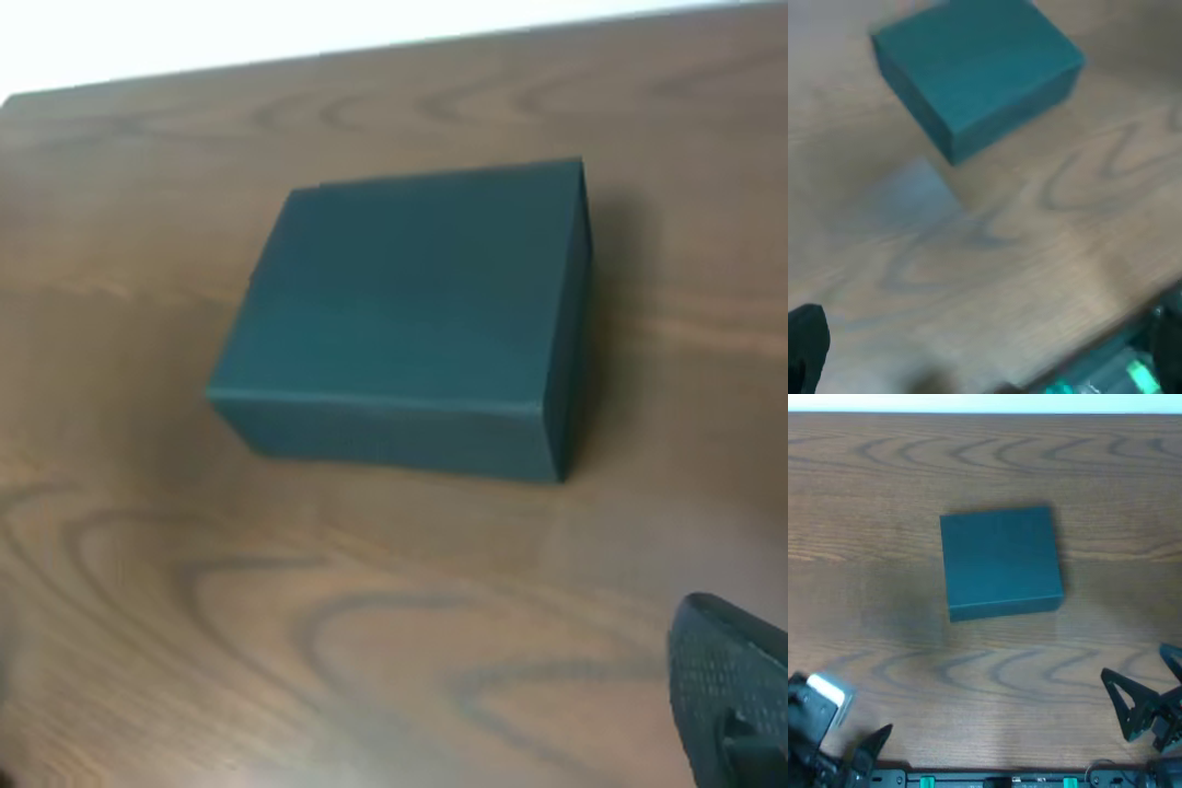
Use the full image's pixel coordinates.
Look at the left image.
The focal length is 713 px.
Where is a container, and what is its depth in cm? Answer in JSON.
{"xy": [418, 318], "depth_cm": 39.8}
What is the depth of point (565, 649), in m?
0.357
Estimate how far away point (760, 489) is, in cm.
36.1
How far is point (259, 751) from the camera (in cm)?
39.0
